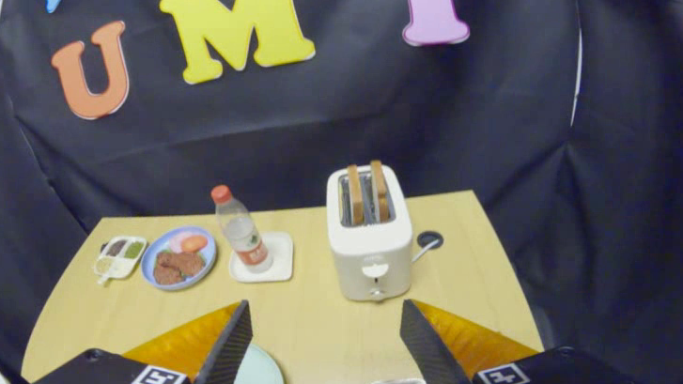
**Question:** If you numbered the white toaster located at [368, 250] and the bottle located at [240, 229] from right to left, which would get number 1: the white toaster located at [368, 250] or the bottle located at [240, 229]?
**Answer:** the white toaster

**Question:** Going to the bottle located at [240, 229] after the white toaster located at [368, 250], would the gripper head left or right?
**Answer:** left

